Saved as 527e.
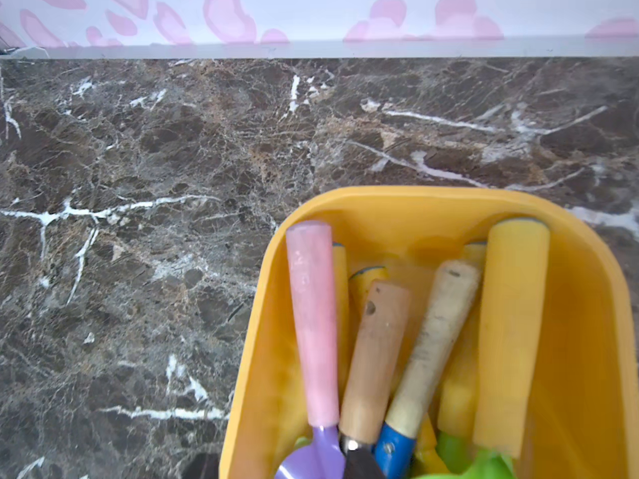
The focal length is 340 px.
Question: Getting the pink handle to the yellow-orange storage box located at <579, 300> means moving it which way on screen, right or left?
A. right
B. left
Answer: A

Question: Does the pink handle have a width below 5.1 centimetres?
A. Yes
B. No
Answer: A

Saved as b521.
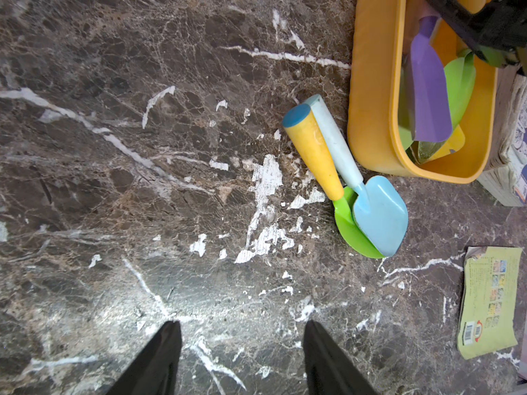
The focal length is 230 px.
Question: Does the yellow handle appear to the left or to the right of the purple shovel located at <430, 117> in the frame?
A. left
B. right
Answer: A

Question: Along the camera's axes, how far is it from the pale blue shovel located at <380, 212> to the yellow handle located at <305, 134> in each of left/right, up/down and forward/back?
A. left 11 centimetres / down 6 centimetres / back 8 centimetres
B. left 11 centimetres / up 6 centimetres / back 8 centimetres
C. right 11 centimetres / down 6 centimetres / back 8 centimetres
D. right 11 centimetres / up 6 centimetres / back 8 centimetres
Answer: B

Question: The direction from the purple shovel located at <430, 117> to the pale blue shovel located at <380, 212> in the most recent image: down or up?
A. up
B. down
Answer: B

